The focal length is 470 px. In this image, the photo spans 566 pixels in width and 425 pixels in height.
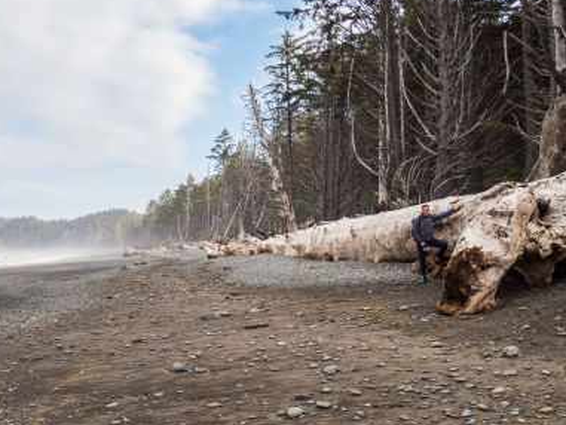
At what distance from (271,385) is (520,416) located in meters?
2.06

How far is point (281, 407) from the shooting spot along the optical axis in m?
4.24

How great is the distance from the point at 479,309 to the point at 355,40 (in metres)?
16.8

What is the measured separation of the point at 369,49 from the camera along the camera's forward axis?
2093 cm

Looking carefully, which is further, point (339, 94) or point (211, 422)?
point (339, 94)

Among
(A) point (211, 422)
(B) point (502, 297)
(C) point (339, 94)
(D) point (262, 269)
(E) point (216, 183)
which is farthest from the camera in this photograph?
(E) point (216, 183)

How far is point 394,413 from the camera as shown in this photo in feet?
13.3

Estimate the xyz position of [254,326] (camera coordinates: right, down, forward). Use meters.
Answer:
(-0.47, 1.68, 7.32)

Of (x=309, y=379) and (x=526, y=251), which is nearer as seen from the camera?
(x=309, y=379)

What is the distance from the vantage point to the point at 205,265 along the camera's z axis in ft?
57.2

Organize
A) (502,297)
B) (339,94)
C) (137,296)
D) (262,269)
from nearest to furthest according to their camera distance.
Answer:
(502,297)
(137,296)
(262,269)
(339,94)

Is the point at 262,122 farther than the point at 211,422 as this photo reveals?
Yes

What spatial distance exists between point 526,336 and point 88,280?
47.6ft

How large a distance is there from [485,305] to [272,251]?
39.8ft

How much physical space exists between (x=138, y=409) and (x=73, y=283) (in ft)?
42.1

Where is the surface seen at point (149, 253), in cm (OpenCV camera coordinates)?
(-1305, 388, 4506)

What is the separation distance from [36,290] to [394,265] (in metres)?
10.6

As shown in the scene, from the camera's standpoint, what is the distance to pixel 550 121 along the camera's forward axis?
10.2 metres

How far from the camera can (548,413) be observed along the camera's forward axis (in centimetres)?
392

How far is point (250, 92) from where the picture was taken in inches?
1048

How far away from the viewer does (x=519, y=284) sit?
25.4 feet

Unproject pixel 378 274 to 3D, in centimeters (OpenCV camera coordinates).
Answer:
(197, 128, 1072)

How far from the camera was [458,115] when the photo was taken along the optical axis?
562 inches
